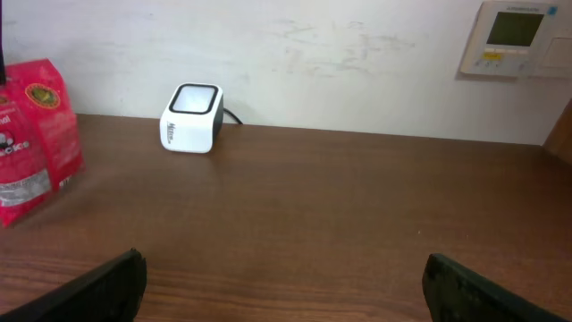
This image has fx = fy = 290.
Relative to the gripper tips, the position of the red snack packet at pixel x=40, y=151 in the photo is higher.
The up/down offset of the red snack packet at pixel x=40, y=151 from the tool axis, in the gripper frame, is 5 centimeters down.
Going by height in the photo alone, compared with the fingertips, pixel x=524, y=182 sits higher.
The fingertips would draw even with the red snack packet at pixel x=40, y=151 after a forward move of 21 centimeters.
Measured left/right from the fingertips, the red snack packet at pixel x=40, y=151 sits 27 centimeters to the left.
